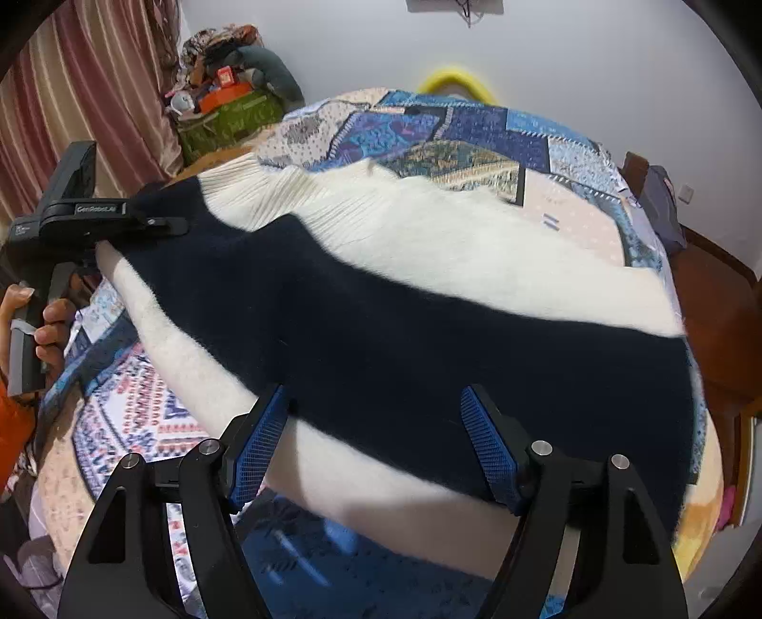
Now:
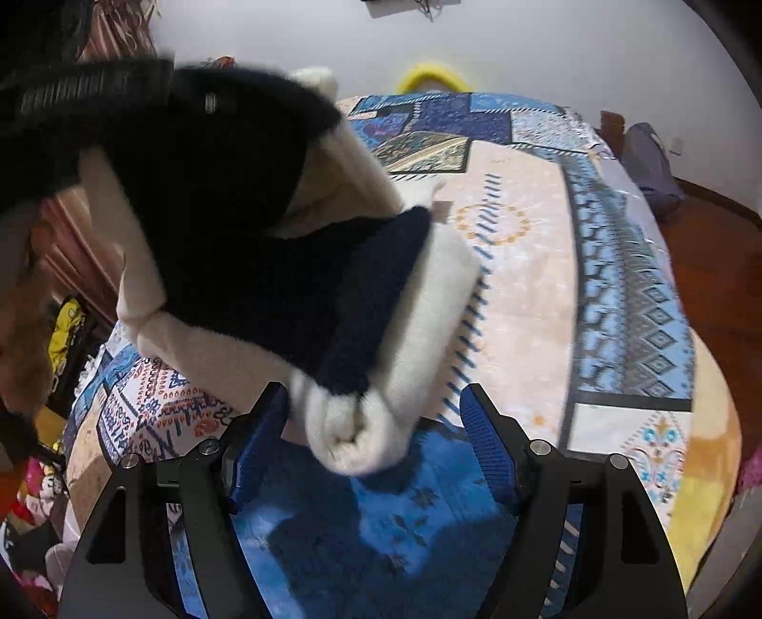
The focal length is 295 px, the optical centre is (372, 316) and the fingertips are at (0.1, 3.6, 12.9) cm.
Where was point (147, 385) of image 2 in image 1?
[136, 408]
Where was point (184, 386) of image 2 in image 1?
[184, 419]
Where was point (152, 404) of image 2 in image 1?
[144, 436]
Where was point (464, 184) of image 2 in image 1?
[525, 222]
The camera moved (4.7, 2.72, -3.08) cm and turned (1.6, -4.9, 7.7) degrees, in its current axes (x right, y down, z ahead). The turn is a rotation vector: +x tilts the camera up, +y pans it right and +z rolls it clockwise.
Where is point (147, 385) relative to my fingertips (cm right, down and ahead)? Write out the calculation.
Match in image 1: (136, 408)
Lens distortion: too large to triangulate
Depth by eye ≈ 17.5 cm
Right of the camera ≈ -17.5 cm
Down from the camera ≈ 5.4 cm
From the fingertips = (right, down, depth) − fingertips = (-17.5, 5.4, 17.5) − (0.1, 3.6, 12.9) = (-17.6, 1.8, 4.6) cm
Between the fingers? no
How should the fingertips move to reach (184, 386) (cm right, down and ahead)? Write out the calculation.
Match in image 1: (184, 419)
Lens distortion: too large to triangulate
Depth by eye ≈ 17.5 cm
Right of the camera ≈ -13.4 cm
Down from the camera ≈ 5.0 cm
From the fingertips = (right, down, depth) − fingertips = (-13.4, 5.0, 17.5) − (0.1, 3.6, 12.9) = (-13.5, 1.4, 4.6) cm
Between the fingers? no
